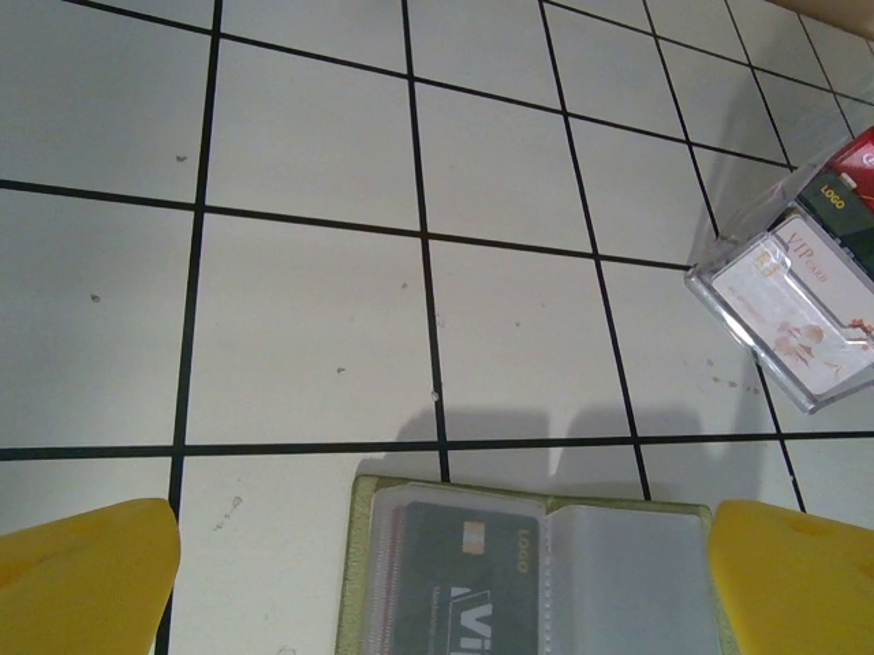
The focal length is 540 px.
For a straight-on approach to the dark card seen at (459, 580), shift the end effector 0.007 m to the right and 0.094 m down.
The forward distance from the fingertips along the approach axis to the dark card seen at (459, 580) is 0.064 m.
